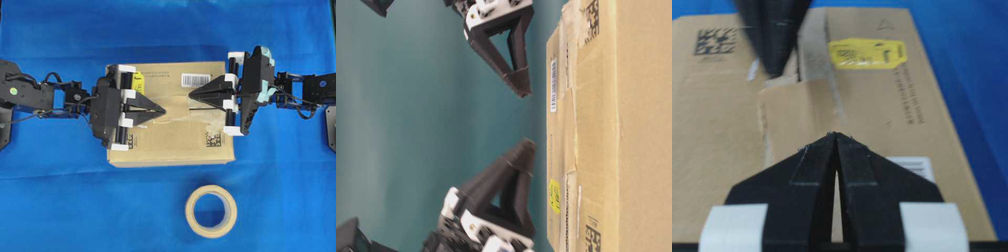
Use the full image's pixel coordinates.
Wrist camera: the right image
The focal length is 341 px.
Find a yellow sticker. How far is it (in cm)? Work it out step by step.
Position in the image: (866, 52)
Endpoints: (830, 53), (907, 53)
Apparent span = 907 − 830 = 77 px
Real span ≈ 6.2 cm
Distance = focal length × real span ÷ apparent span = 341 × 6.2 ÷ 77 = 27.5 cm
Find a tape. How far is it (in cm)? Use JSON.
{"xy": [795, 115], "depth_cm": 23.0}
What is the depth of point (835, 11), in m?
0.299
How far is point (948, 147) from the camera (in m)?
0.225
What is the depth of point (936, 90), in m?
0.255
